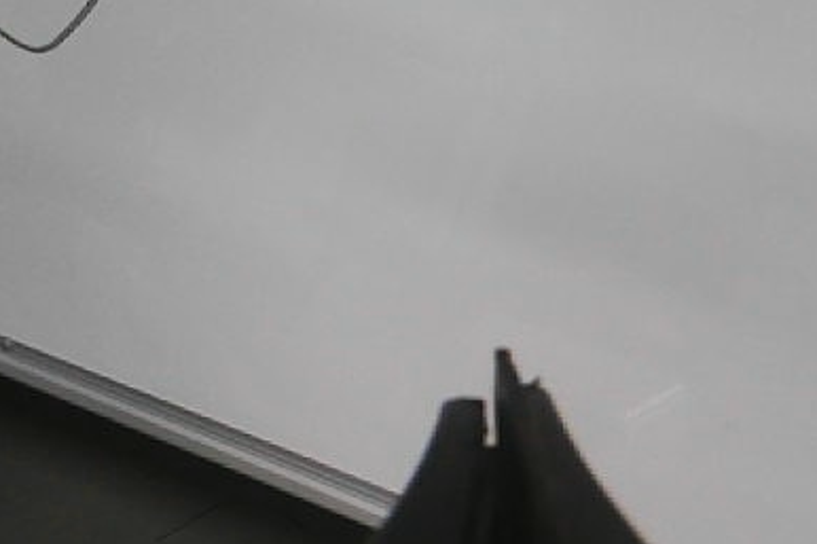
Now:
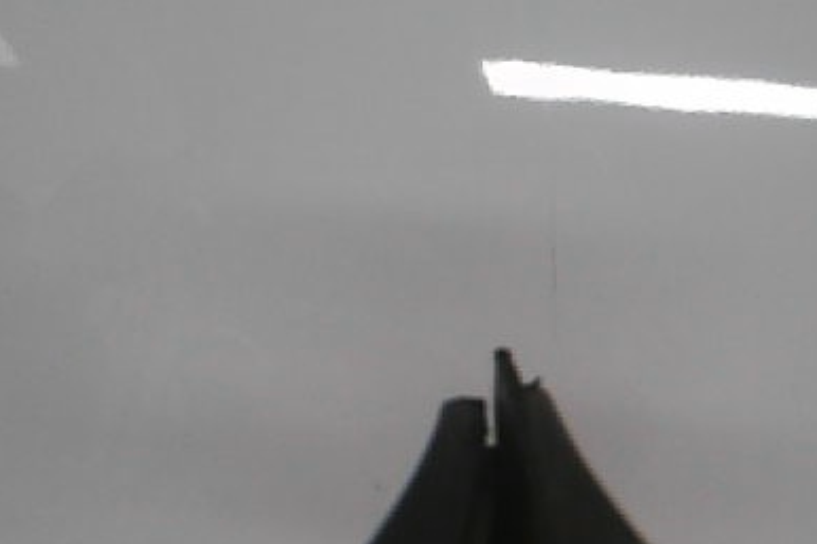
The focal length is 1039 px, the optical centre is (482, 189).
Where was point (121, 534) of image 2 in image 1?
hidden
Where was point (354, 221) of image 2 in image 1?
[754, 198]
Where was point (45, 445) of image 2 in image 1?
[452, 320]
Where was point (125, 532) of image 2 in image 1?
hidden
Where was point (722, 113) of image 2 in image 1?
out of view
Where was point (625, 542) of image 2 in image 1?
on the gripper
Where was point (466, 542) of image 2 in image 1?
on the gripper
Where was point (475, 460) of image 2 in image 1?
on the gripper
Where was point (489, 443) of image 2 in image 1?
on the gripper
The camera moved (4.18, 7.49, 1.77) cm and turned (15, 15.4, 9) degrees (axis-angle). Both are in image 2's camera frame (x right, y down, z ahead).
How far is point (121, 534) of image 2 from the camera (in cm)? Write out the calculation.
Same point in image 1: hidden, so can't triangulate
Depth: about 33.2 cm
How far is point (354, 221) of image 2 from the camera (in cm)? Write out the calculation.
Same point in image 1: (754, 198)
Lens distortion: small
With the camera's turn undone = (754, 198) rotated by (-15, -15.4, -9) degrees = (492, 451)
Shift in y = 451 - 221 = 230 px
Pixels from centre = 451 - 189 = 262 px
Depth = (focal length * move down - pixels from centre * move ahead) / shift = (1039 * 7.49 - 262 * 1.77) / 230 = (7782.11 - 463.74) / 230 = 7318.37 / 230 = 31.8 cm
